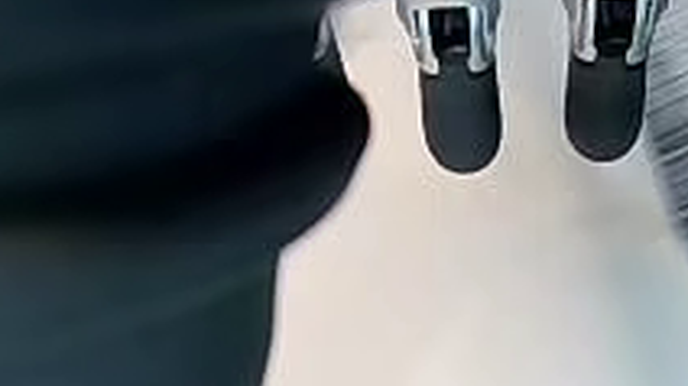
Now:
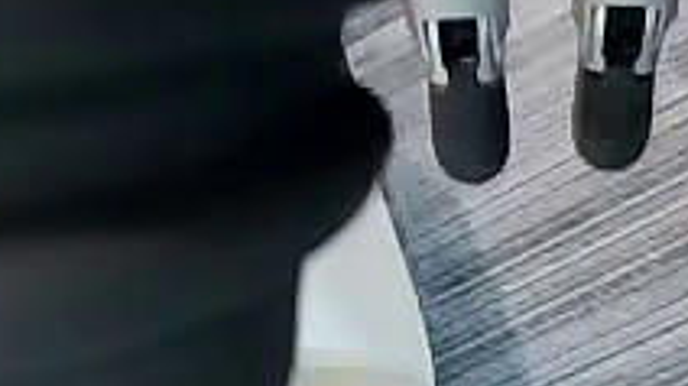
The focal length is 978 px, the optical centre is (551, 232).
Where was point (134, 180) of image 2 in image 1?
on the gripper
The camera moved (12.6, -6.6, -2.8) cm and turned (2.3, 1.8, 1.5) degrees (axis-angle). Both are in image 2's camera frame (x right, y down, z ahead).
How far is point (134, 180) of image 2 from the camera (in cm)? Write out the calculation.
In image 1: it moves with the camera, so can't triangulate
Estimated depth: about 5.2 cm
